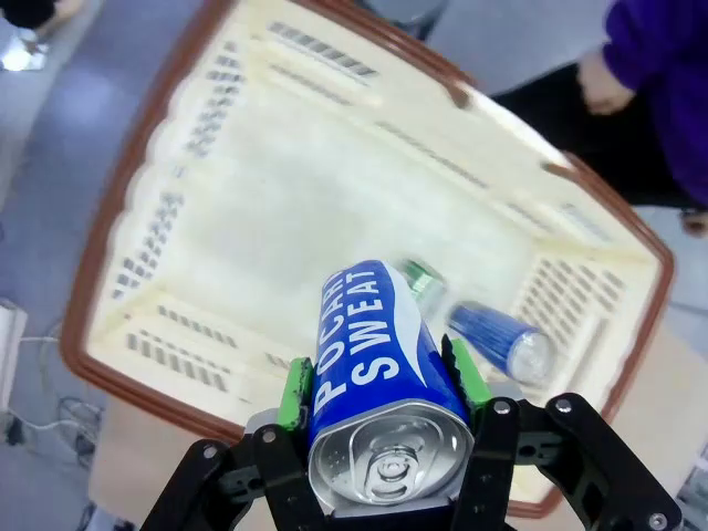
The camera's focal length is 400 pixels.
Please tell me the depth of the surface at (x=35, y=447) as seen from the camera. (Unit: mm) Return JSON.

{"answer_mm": 1161}

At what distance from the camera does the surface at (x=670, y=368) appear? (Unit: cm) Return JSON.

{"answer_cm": 55.8}

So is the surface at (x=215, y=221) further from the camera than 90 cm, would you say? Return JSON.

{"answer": false}

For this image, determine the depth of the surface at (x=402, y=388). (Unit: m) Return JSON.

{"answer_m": 0.107}

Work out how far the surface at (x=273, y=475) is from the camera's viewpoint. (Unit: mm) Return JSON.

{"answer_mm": 88}

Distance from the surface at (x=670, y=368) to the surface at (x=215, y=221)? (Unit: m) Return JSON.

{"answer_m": 0.772}

